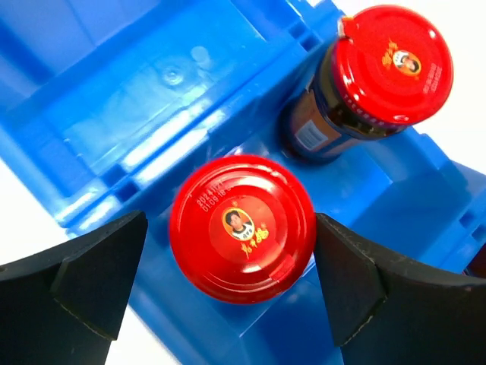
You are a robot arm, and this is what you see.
What does the red cap seen at [244, 217] measure across? 63 mm
Test: the jar seen at [382, 79] width greater than 30 mm? Write 1 for yes and 0 for no. 1
How far is the red cap seen at [244, 217] from me, looking through this camera? 126 mm
